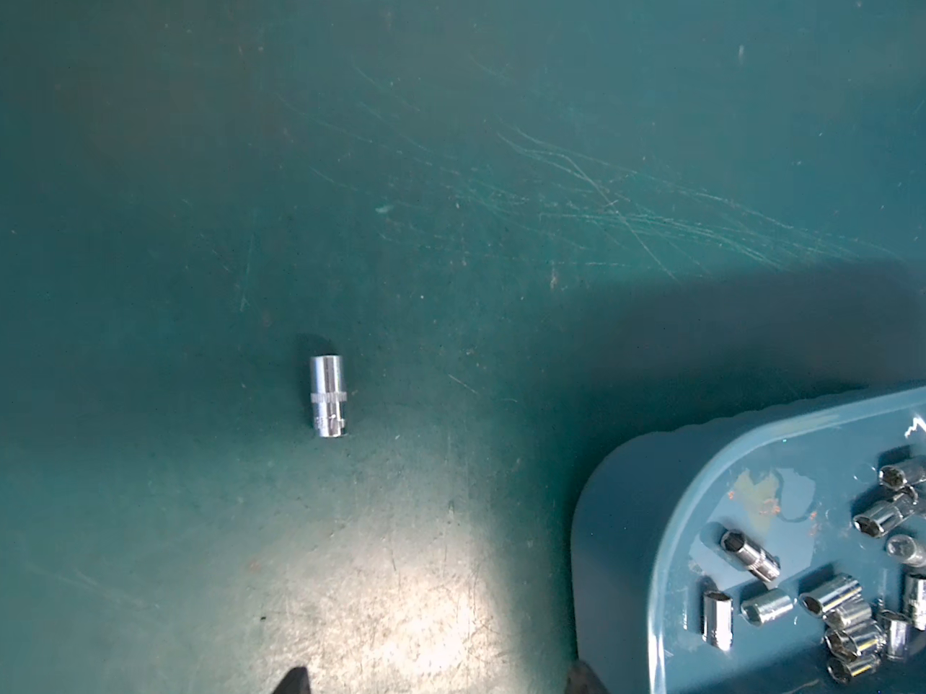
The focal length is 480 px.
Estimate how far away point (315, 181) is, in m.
0.162
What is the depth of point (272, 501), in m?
0.165
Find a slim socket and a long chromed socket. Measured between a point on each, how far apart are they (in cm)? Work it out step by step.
Slim socket: at (839, 590), depth ≈ 23.5 cm
Long chromed socket: at (743, 548), depth ≈ 21.5 cm
Gap across the image ≈ 6.5 cm
Depth gap = 23.5 − 21.5 = 2.0 cm
Straight-line distance = √(gap across the image² + depth gap²) = √(6.5² + 2.0²) = 6.8 cm
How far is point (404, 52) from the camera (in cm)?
16.7
